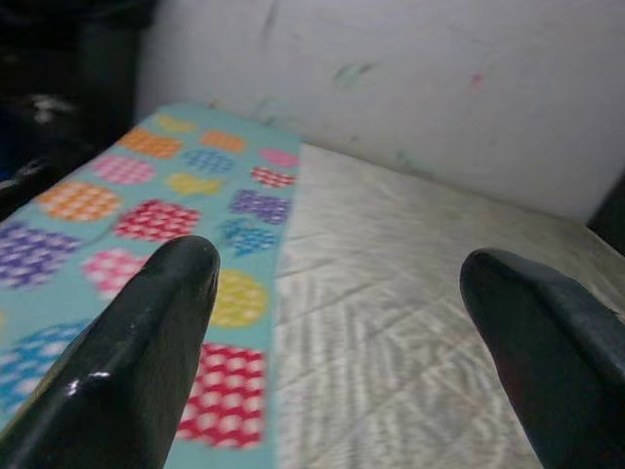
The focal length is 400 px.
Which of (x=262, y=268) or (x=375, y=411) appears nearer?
(x=375, y=411)

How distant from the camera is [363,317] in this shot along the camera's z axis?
72.5 cm

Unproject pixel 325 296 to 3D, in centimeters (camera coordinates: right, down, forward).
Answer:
(1.9, 11.7, 74.2)

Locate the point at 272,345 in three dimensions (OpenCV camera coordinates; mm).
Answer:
(-65, 169, 601)

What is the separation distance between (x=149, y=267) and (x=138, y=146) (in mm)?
1048

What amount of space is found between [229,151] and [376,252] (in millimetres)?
543

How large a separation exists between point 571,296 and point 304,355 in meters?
0.57

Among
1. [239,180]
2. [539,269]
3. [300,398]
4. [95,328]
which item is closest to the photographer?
[95,328]

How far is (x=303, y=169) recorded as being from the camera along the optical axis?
1.25 metres

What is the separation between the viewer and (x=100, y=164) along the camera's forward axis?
0.88m

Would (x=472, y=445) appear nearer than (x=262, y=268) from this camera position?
Yes

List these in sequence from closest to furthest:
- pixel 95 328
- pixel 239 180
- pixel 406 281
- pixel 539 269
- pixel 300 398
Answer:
pixel 95 328, pixel 539 269, pixel 300 398, pixel 406 281, pixel 239 180

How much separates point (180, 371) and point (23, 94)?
131.8 cm

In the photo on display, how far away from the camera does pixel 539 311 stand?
2.90 inches

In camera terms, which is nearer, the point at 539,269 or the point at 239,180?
the point at 539,269

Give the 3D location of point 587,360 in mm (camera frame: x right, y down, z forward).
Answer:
(43, 20, 62)

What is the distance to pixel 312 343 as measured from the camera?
63.3cm

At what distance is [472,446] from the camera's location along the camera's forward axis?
55.1 centimetres

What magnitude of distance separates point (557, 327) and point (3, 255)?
2.365ft

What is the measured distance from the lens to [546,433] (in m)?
0.07

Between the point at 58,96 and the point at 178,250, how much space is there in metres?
1.25

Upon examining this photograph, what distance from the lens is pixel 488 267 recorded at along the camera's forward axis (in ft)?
0.30

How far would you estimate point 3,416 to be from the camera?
0.40 m
